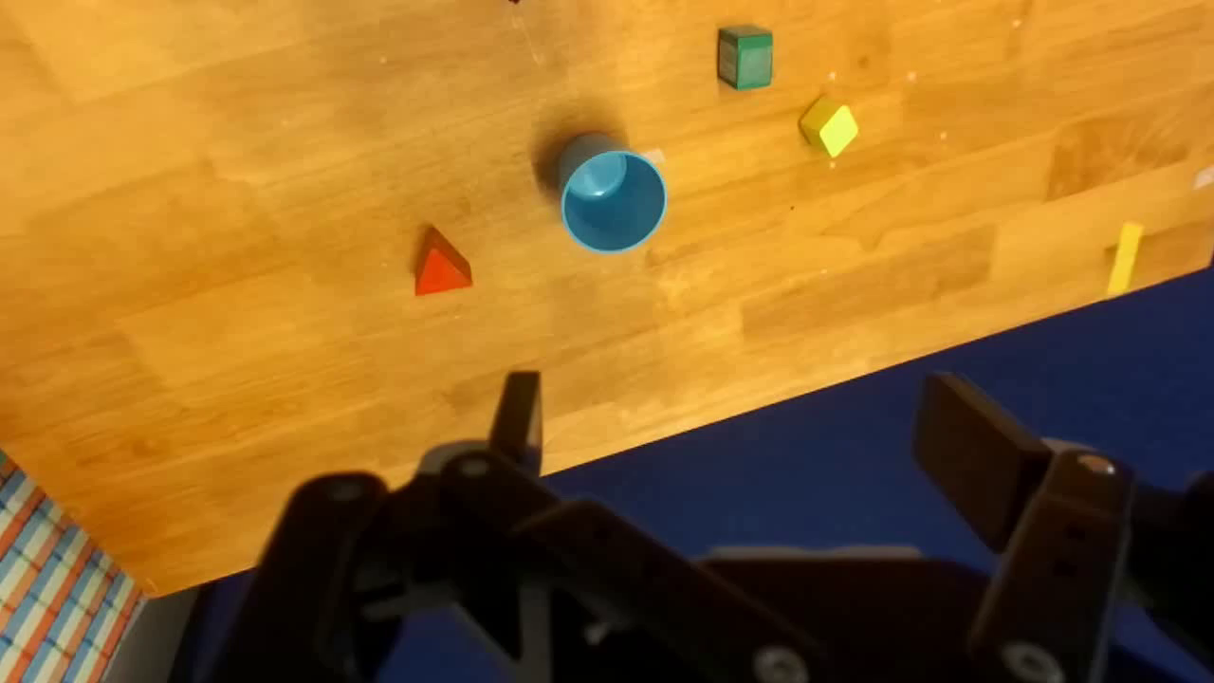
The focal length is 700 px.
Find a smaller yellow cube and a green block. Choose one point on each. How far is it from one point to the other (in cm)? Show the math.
Smaller yellow cube: pixel (830, 127), depth ≈ 56.6 cm
Green block: pixel (746, 58), depth ≈ 51.3 cm
Offset in the image plane ≈ 8.6 cm
Depth offset = 56.6 - 51.3 = 5.3 cm
Total distance = √(offset in the image plane² + depth offset²) = √(8.6² + 5.3²) = 10.1 cm
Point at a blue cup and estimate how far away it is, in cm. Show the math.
Location: (611, 205)
Edge pixels: (612, 138), (612, 252)
Apparent span = 252 - 138 = 114 px
True span ≈ 8.6 cm
Distance = focal length · true span / apparent span = 700 · 8.6 / 114 = 52.8 cm
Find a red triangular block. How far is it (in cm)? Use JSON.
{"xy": [443, 267], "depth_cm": 54.7}
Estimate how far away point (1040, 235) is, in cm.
69.9
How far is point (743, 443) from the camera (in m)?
0.981
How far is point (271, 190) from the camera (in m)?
0.529
